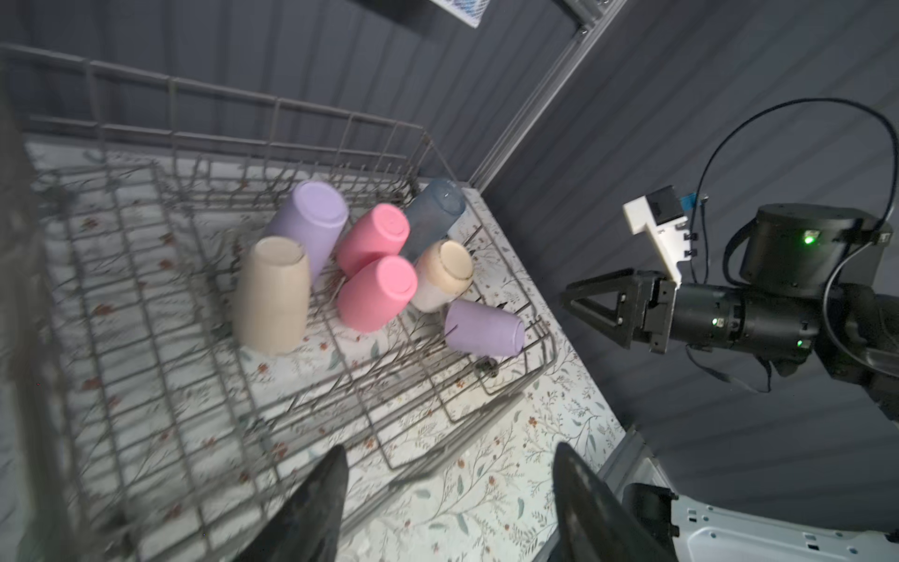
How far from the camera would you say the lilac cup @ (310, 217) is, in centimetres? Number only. 32.9
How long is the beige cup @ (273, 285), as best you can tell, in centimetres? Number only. 11.9
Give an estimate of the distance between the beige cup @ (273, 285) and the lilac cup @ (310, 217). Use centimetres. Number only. 7.5
